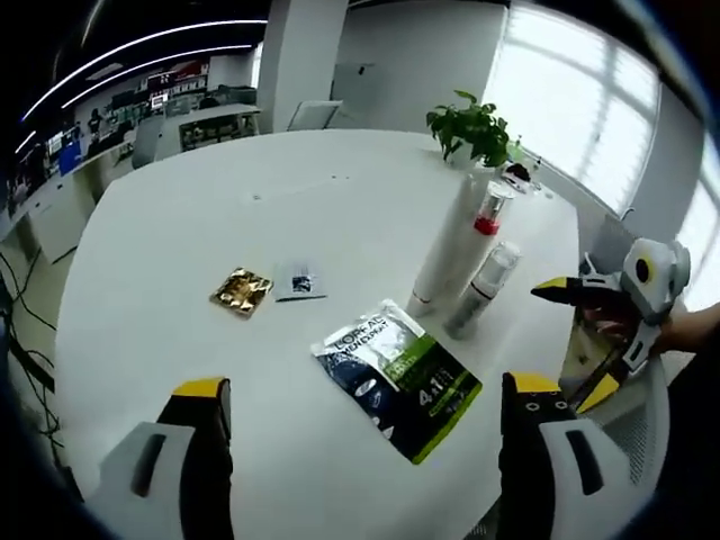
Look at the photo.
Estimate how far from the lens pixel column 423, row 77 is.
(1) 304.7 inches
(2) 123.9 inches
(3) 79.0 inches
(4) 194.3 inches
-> 3
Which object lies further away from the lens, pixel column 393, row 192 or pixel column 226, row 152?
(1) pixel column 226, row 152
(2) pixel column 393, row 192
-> 1
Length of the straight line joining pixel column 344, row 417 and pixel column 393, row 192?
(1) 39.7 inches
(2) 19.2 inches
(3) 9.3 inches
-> 2
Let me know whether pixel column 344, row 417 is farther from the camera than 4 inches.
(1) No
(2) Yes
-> 2
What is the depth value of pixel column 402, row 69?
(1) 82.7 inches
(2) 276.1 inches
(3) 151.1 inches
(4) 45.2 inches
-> 1
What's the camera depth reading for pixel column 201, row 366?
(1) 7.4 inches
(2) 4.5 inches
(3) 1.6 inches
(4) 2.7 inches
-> 1
